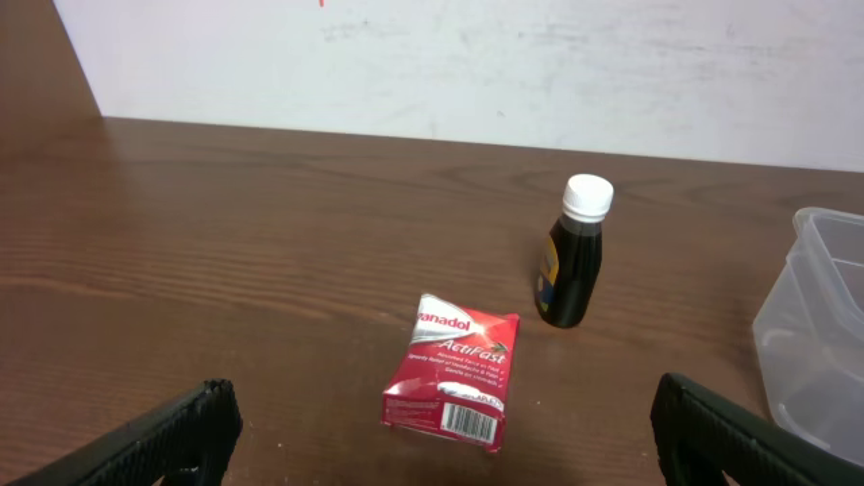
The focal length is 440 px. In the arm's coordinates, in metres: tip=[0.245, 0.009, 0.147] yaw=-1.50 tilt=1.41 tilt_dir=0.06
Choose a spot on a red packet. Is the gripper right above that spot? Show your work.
Red packet: at (452, 371)
Going straight down, the gripper lands: below the image
Error right in the image ~ 0.017 m
Error up in the image ~ 0.103 m
Image right, in the arm's axes = (cos(yaw), sin(yaw)) = (cos(-1.50), sin(-1.50)) = (0.071, -0.997)
Image up, in the arm's axes = (-sin(yaw), cos(yaw)) = (0.997, 0.071)
Move = error right * image right + error up * image up = 0.017 * (0.071, -0.997) + 0.103 * (0.997, 0.071) = (0.104, -0.010) m
New position = tip + move = (0.245, 0.009) + (0.104, -0.010) = (0.349, -0.001) m
Distance to move = sqrt(0.104**2 + (-0.010)**2) = 0.104 m
Lined up (within 0.02 m)? 0.104 >= 0.02, so no
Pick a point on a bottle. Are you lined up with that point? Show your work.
Bottle: at (574, 257)
Going straight down, the gripper lands: below the image
Error right in the image ~ 0.098 m
Error up in the image ~ 0.174 m
Image right, in the arm's axes = (cos(yaw), sin(yaw)) = (cos(-1.50), sin(-1.50)) = (0.071, -0.997)
Image up, in the arm's axes = (-sin(yaw), cos(yaw)) = (0.997, 0.071)
Move = error right * image right + error up * image up = 0.098 * (0.071, -0.997) + 0.174 * (0.997, 0.071) = (0.180, -0.085) m
New position = tip + move = (0.245, 0.009) + (0.180, -0.085) = (0.425, -0.076) m
Distance to move = sqrt(0.180**2 + (-0.085)**2) = 0.199 m
Lined up (within 0.02 m)? 0.199 >= 0.02, so no
